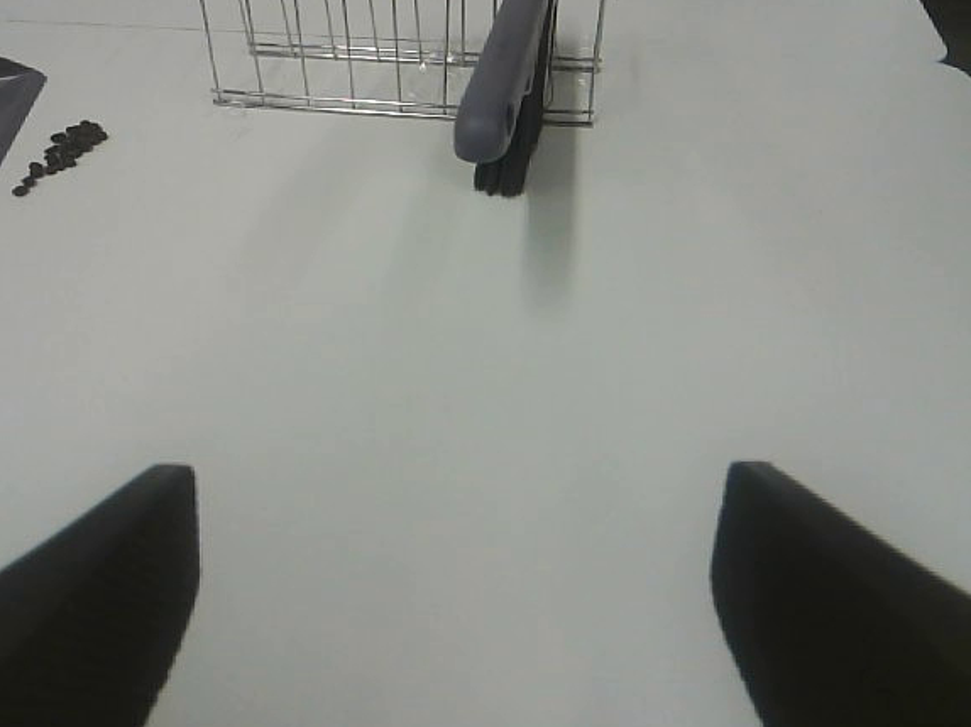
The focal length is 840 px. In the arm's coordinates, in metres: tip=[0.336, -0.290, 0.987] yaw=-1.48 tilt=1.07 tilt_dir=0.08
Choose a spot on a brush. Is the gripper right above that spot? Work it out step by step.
Brush: at (510, 70)
Where the gripper would land: below the picture
Offset right in the picture ≈ 0.039 m
Offset up in the picture ≈ 0.329 m
Picture right, in the arm's axes = (cos(yaw), sin(yaw)) = (cos(-1.48), sin(-1.48)) = (0.091, -0.996)
Picture up, in the arm's axes = (-sin(yaw), cos(yaw)) = (0.996, 0.091)
Move = offset right × picture right + offset up × picture up = 0.039 × (0.091, -0.996) + 0.329 × (0.996, 0.091) = (0.331, -0.009) m
New position = tip + move = (0.336, -0.290) + (0.331, -0.009) = (0.667, -0.299) m
Length of the move = √(0.331² + (-0.009)²) = 0.331 m
Lined up (within 0.02 m)? 0.331 ≥ 0.02, so no
